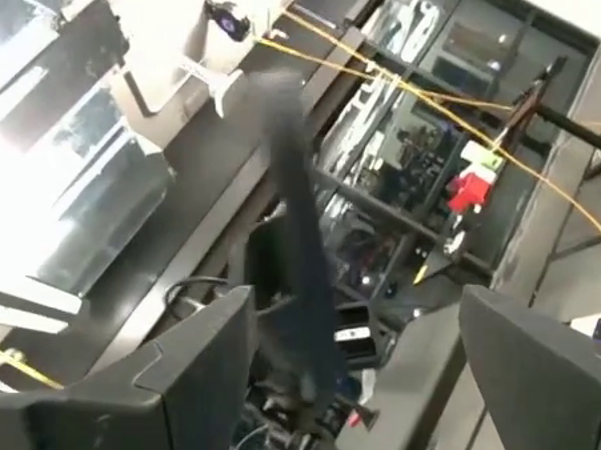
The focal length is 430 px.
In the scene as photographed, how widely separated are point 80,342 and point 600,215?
3.63m

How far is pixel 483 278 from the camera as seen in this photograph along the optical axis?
132.93 inches

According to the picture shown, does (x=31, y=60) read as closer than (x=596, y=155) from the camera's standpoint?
Yes

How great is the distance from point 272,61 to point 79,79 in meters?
2.17

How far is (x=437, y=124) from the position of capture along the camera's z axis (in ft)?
13.08

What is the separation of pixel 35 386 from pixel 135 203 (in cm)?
140.9

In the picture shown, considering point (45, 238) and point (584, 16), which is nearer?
point (45, 238)

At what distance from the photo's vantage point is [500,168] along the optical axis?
2391 millimetres

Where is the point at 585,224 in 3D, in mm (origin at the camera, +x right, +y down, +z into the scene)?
(1884, -4, 2746)

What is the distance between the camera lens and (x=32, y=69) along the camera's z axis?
1768 mm

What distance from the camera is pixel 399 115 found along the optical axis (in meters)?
3.99

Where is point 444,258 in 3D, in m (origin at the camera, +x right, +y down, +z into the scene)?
(0.807, 0.190, 2.379)

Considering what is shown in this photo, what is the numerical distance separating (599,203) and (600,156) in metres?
0.55

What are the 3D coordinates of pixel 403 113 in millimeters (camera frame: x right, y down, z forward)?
(962, -1038, 3997)

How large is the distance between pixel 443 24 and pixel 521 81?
0.98m

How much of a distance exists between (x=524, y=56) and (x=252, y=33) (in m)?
2.75

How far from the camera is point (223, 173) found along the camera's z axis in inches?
143.89

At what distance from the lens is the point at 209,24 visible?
11.065 feet

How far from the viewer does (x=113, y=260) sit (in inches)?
132.11

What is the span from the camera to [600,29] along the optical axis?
4134 millimetres

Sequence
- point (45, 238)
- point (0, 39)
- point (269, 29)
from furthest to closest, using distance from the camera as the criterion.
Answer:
point (269, 29)
point (45, 238)
point (0, 39)

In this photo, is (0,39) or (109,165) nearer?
(0,39)

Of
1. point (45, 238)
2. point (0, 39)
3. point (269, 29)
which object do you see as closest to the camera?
point (0, 39)
